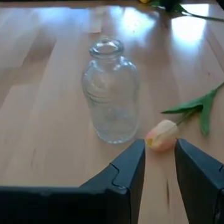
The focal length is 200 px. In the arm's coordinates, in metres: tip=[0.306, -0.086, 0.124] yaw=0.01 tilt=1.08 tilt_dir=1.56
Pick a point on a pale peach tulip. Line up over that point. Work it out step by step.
Pale peach tulip: at (160, 134)
Going straight down, the gripper lands at: (145, 223)
Offset right in the picture: about 0.020 m
Offset up in the picture: about 0.094 m
Picture right, in the arm's axes = (cos(yaw), sin(yaw)) = (cos(0.01), sin(0.01)) = (1.000, 0.010)
Picture up, in the arm's axes = (-sin(yaw), cos(yaw)) = (-0.010, 1.000)
Move = offset right * picture right + offset up * picture up = 0.020 * (1.000, 0.010) + 0.094 * (-0.010, 1.000) = (0.019, 0.094) m
Goal = tip + move = (0.306, -0.086) + (0.019, 0.094) = (0.325, 0.008) m
Length of the move = sqrt(0.019^2 + 0.094^2) = 0.096 m
Lined up before moving (within 0.02 m)? 0.096 >= 0.02, so no
